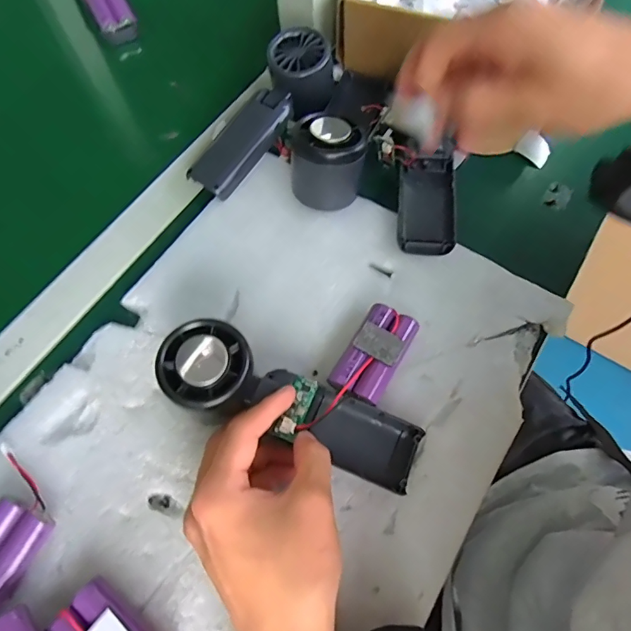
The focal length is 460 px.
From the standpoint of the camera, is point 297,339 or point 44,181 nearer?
point 297,339

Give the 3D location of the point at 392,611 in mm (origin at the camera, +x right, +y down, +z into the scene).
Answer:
(43, 165, 258)

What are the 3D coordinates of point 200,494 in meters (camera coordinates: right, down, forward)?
(-0.056, 0.087, 0.226)

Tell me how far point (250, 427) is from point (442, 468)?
0.126 meters

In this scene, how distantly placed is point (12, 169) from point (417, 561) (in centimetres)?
64.6

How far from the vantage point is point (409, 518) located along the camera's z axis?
0.280m

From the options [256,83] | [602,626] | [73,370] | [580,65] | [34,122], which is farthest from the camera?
[34,122]

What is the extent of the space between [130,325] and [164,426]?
8.2cm

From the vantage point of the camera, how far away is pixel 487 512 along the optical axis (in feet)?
1.503

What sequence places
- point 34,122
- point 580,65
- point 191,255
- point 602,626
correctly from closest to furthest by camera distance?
point 580,65 → point 602,626 → point 191,255 → point 34,122

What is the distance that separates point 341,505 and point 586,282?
2.146ft

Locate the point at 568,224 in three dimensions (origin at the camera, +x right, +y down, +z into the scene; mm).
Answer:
(211, -76, 387)

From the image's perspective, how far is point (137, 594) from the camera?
0.263 m

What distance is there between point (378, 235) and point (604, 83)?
6.91 inches

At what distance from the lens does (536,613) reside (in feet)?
1.148

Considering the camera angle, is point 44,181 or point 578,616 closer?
point 578,616

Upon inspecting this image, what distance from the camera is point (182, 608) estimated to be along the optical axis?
0.262m

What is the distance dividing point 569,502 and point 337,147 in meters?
0.359

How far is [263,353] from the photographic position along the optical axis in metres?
0.329

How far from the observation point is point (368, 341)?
304 millimetres

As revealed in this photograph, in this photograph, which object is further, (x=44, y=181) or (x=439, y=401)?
(x=44, y=181)

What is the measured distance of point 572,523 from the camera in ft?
1.274

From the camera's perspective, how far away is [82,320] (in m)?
0.350
